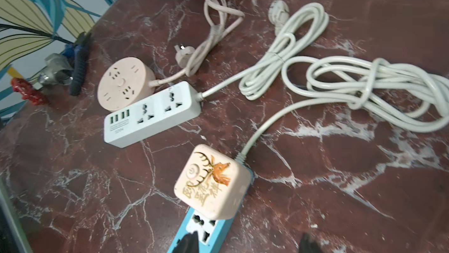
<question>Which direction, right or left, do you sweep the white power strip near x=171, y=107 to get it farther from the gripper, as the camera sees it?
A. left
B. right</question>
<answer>A. left</answer>
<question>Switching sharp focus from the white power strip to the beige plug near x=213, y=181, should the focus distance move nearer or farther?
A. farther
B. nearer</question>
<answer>B. nearer</answer>
